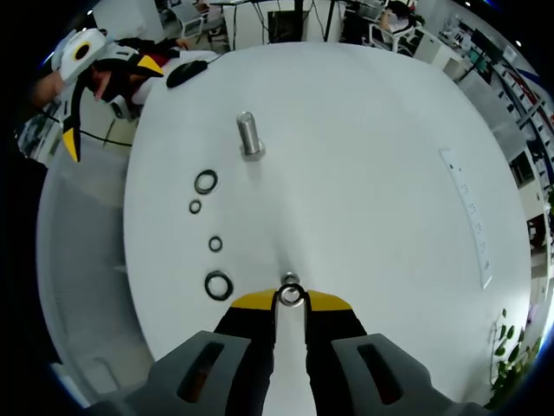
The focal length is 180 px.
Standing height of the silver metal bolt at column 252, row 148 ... 66 mm
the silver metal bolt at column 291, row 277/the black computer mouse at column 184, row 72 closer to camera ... the silver metal bolt
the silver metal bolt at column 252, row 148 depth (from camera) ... 212 mm
